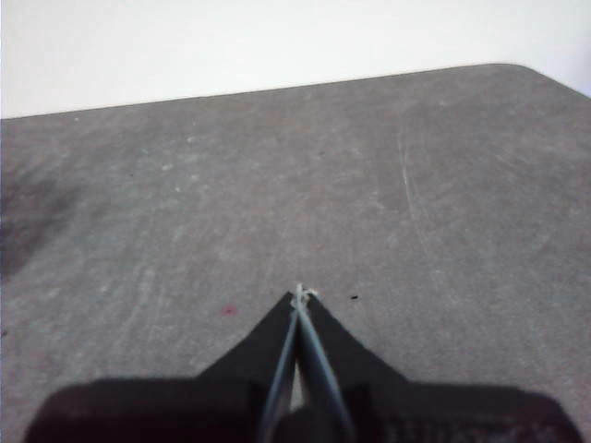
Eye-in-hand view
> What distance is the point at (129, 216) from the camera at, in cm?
Approximately 40.6 centimetres.
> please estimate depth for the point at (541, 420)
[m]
Looks like 0.053 metres.
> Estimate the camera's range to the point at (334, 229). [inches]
Its depth is about 14.2 inches.
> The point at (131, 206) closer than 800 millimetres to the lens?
Yes
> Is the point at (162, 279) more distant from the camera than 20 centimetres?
Yes
